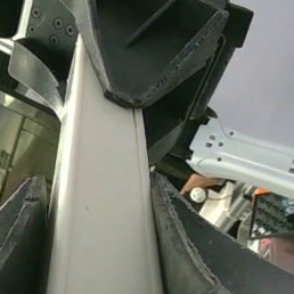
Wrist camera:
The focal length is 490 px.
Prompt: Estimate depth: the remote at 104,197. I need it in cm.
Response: 12.6 centimeters

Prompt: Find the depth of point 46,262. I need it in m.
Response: 0.112 meters

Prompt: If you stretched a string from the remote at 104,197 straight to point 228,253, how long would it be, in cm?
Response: 4.5 centimeters

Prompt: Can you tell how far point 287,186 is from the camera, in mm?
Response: 536 millimeters

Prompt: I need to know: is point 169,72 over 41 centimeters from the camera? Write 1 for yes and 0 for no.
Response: 0

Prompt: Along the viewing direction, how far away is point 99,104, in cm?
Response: 16.2 centimeters

